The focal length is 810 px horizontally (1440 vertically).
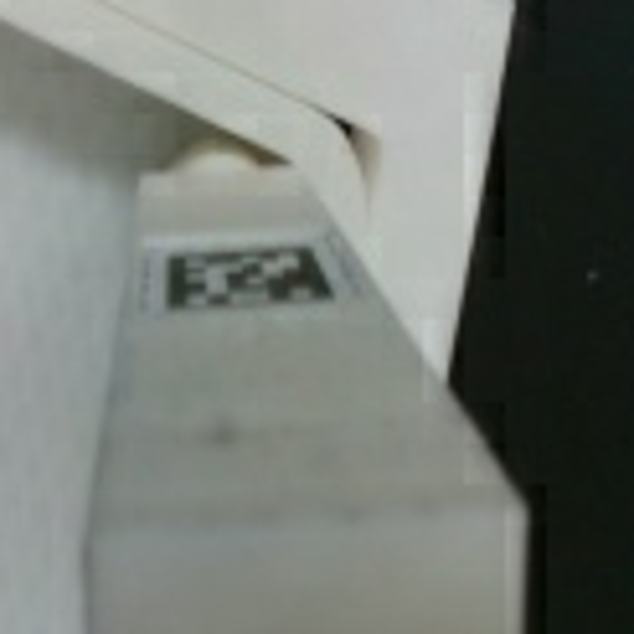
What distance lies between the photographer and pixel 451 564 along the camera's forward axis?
0.215ft

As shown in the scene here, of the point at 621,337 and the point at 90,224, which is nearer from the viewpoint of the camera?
the point at 90,224

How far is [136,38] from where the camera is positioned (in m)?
0.150

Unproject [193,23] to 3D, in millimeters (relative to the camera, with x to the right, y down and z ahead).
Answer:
(-23, -31, 152)

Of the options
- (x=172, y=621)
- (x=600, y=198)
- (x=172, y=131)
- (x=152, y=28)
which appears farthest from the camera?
(x=600, y=198)

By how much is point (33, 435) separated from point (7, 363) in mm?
11

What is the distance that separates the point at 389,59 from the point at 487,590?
0.101 metres

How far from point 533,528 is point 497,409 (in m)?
0.019

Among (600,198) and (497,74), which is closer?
(497,74)

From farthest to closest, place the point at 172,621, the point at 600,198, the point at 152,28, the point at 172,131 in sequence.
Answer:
the point at 600,198, the point at 172,131, the point at 152,28, the point at 172,621

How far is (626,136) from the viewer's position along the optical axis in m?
0.197

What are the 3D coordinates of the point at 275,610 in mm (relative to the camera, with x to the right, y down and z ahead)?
(-3, 13, 63)

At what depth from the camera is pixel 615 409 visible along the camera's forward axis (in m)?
0.204

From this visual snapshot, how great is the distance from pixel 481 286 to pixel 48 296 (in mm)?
100

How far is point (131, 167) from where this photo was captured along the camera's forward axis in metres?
0.177

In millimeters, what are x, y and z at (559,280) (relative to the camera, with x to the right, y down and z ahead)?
(56, -5, 198)

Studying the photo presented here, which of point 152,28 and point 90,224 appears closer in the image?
point 152,28

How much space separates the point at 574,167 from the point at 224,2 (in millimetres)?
89

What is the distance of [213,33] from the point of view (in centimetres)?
15.3

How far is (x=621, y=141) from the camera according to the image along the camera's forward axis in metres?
0.197

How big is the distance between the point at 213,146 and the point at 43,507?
0.064m

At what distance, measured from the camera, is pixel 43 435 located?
0.593ft

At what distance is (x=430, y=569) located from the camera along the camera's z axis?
6.5cm
